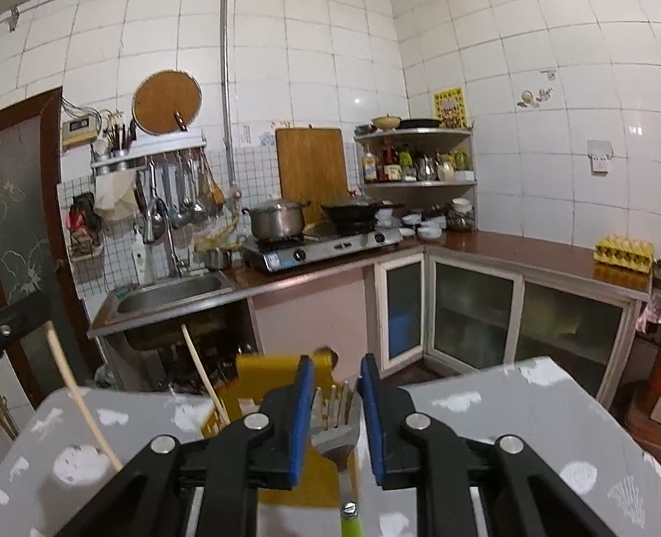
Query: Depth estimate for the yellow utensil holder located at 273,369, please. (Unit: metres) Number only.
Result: 0.31
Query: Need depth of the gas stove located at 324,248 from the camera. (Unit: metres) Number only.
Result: 1.31
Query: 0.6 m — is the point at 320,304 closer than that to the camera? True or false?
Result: false
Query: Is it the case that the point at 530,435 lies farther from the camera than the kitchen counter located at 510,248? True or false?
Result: false
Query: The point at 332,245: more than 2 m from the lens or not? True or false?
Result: false
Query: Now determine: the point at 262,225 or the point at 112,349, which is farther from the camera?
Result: point at 262,225
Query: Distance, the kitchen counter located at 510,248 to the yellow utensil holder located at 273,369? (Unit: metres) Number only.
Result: 1.38
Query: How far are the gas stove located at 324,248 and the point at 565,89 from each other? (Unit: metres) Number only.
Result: 1.54
